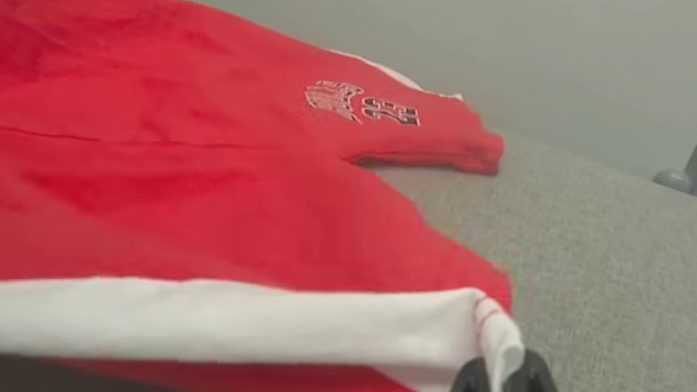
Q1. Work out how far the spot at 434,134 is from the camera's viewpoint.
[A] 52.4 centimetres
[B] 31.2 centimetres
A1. B

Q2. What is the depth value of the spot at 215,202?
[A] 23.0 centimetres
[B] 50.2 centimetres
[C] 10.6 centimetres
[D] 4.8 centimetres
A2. A

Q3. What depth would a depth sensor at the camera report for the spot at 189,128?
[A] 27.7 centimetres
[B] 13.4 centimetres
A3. A

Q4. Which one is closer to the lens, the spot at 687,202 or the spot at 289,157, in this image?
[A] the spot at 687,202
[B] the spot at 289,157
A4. B

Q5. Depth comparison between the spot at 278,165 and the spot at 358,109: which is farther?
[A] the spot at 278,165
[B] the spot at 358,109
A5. B

